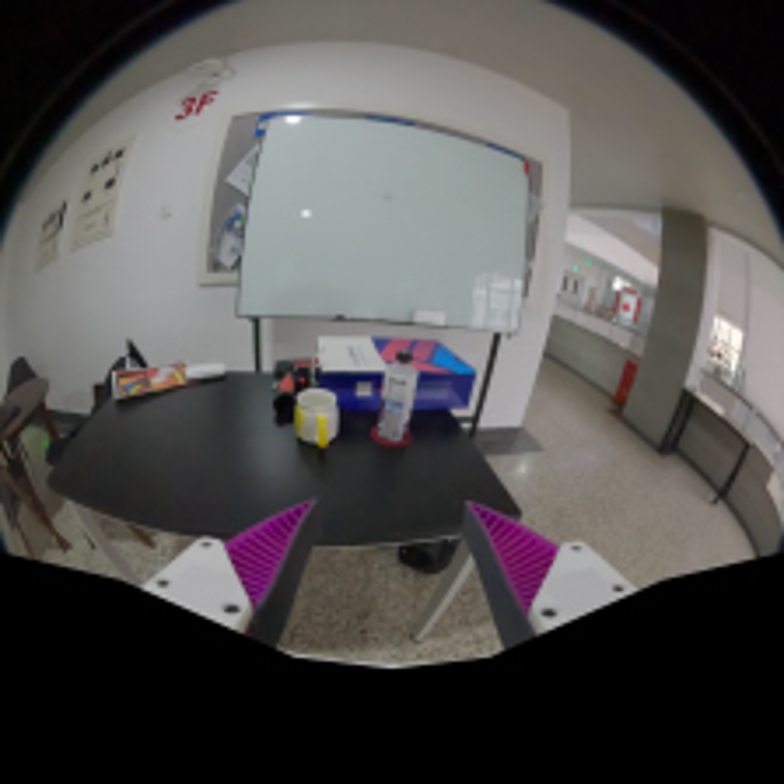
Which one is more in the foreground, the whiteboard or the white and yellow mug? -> the white and yellow mug
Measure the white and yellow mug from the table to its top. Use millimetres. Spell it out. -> eighty-six millimetres
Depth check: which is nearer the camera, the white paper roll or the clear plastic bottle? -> the clear plastic bottle
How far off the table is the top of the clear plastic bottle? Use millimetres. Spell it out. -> one hundred eighty-nine millimetres
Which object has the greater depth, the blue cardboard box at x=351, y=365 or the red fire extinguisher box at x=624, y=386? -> the red fire extinguisher box
